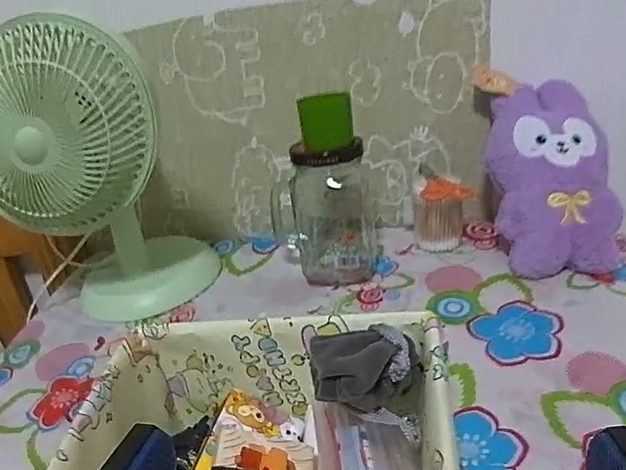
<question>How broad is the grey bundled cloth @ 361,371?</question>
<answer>Looks like 57 mm.</answer>
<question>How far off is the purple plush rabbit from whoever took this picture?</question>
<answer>518 mm from the camera.</answer>
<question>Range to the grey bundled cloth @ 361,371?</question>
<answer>I'd estimate 265 mm.</answer>
